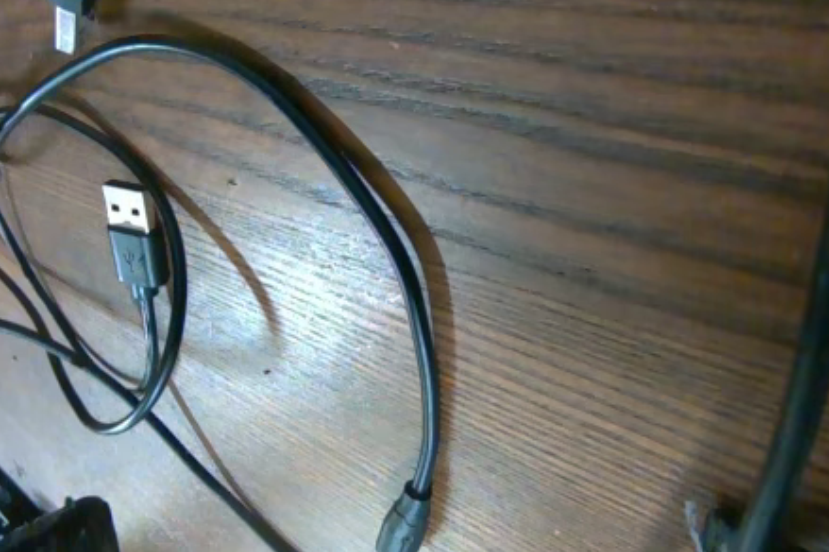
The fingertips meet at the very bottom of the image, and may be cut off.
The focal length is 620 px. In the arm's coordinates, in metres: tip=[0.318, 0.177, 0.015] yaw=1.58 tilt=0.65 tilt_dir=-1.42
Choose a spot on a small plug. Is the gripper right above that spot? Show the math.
Small plug: at (405, 526)
Where the gripper would land: (507, 434)
Offset right in the picture ~ -0.021 m
Offset up in the picture ~ -0.036 m
Picture right, in the arm's axes = (cos(yaw), sin(yaw)) = (cos(1.58), sin(1.58)) = (-0.009, 1.000)
Picture up, in the arm's axes = (-sin(yaw), cos(yaw)) = (-1.000, -0.009)
Move = offset right * picture right + offset up * picture up = -0.021 * (-0.009, 1.000) + (-0.036) * (-1.000, -0.009) = (0.036, -0.021) m
Target = tip + move = (0.318, 0.177) + (0.036, -0.021) = (0.354, 0.156) m
Distance to move = sqrt(0.036**2 + (-0.021)**2) = 0.042 m
Lined up (within 0.02 m)? 0.042 >= 0.02, so no
